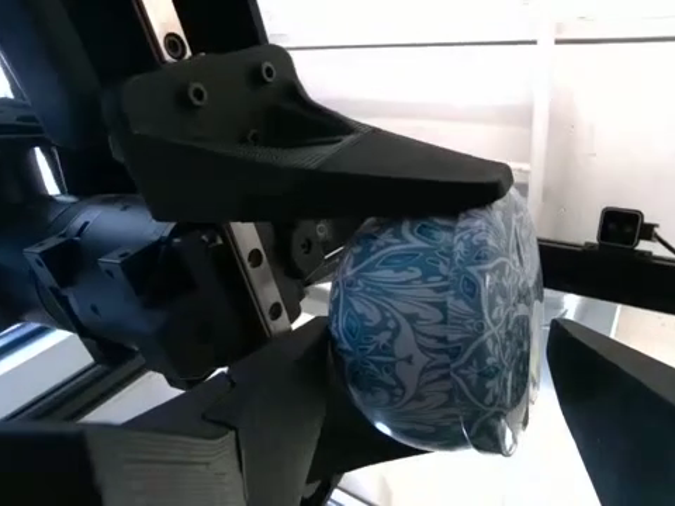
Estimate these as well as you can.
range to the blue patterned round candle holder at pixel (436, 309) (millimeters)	88
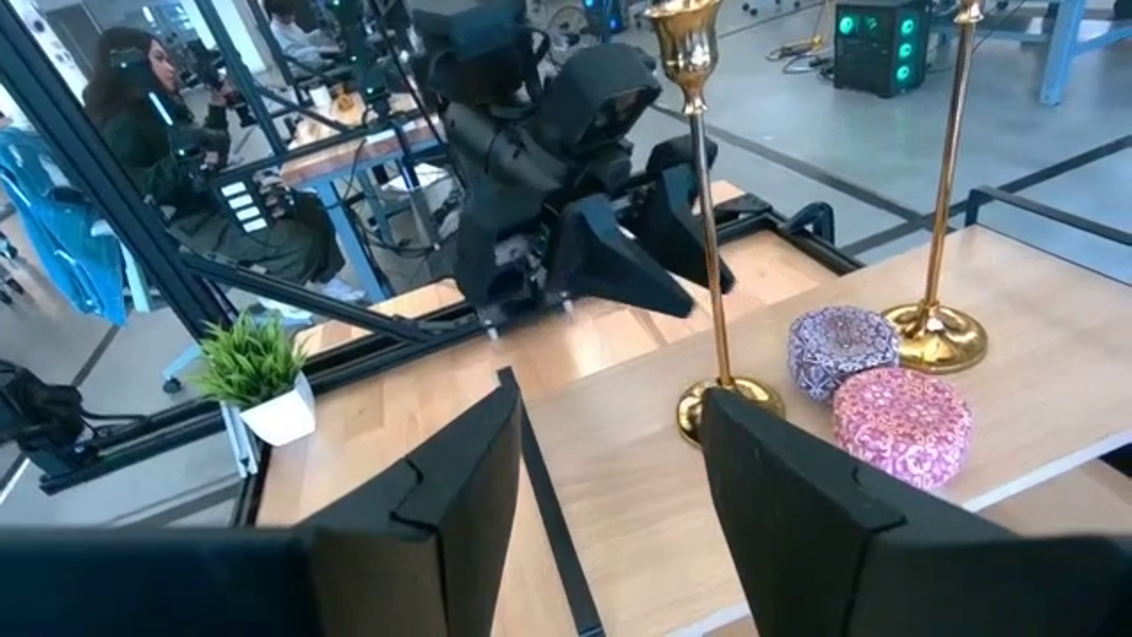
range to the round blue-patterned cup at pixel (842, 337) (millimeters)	344
